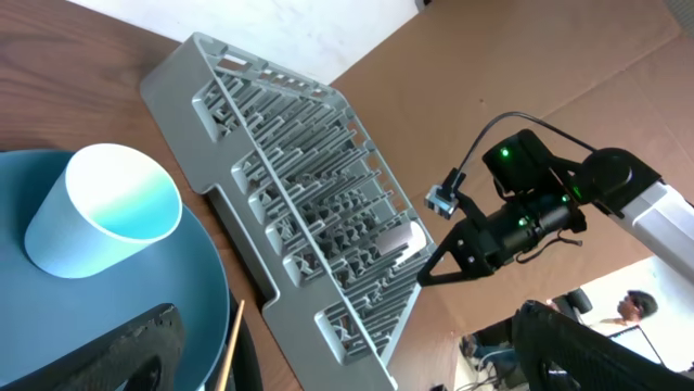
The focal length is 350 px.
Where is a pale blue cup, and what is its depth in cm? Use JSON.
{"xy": [110, 212], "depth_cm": 28.0}
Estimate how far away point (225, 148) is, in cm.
39.9
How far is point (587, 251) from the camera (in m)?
0.862
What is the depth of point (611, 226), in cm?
84.0
